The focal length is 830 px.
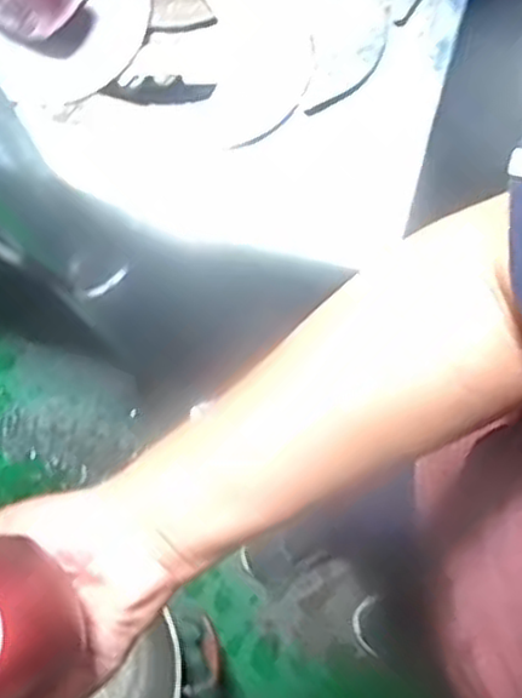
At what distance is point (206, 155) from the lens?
69.3 cm

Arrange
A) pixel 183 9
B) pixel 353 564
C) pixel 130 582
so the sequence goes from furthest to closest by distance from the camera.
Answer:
1. pixel 353 564
2. pixel 183 9
3. pixel 130 582

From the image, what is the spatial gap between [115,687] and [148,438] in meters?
0.358

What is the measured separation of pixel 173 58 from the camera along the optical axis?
68.9 centimetres

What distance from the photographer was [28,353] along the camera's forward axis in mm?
1323

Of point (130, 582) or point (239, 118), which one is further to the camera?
point (239, 118)

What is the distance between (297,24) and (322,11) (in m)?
0.026

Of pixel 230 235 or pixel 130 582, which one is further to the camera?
pixel 230 235

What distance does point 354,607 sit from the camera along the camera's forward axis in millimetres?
1257

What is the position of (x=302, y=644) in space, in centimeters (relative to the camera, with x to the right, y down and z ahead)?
(5.8, 42.5, 124.8)

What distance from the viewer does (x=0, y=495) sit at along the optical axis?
4.179 ft

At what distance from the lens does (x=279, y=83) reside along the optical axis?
2.266 ft

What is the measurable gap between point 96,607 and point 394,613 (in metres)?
0.961

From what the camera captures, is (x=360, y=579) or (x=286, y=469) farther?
(x=360, y=579)

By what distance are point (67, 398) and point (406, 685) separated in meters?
0.653

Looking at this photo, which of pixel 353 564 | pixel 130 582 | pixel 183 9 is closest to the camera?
pixel 130 582

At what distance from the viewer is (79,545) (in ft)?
1.254

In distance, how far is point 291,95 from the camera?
0.691 meters

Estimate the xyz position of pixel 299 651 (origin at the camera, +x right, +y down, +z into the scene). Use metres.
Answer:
(0.054, 0.434, 1.245)

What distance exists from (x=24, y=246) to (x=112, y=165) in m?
0.100

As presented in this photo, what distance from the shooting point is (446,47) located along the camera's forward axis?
0.679 meters

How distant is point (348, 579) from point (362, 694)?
0.154 m

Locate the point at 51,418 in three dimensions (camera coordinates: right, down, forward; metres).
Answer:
(-0.332, 0.109, 1.304)
